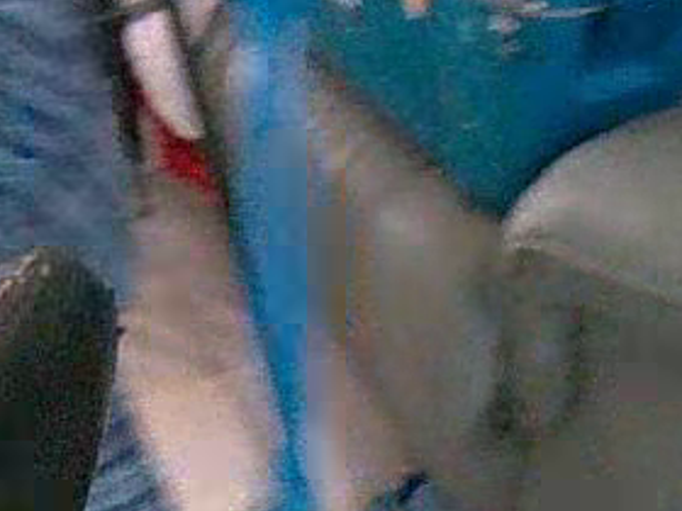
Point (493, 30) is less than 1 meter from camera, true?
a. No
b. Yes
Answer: b.
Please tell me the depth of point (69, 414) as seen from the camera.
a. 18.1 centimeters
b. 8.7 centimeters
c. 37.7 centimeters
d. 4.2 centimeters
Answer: b.
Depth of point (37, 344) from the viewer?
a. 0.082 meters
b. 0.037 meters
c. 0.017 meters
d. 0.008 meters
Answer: a.
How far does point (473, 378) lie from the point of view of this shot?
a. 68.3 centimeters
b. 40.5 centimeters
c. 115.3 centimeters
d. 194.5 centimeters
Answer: a.
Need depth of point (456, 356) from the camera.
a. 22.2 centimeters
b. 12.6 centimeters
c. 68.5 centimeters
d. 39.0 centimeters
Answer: c.
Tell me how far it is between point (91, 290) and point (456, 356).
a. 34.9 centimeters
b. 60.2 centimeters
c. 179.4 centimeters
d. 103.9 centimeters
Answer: b.
